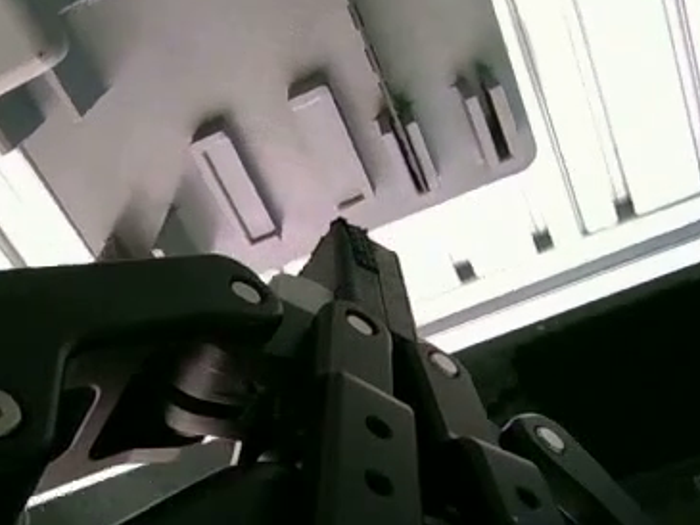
### How far off is point (282,165) from point (210,274)? (Unit: centimeters)
23.2

### Identify whichever of point (282,165) and point (451,376) lies farther from the camera.
point (282,165)

### As seen in the photo, which lies farther from the camera: point (210,274) or point (12,33)?
point (12,33)

### Please tell me whether point (470,365) or point (620,165) is farther from the camera.
point (470,365)

### Find the depth of point (626,204). (Unit: centimeters)
36.7

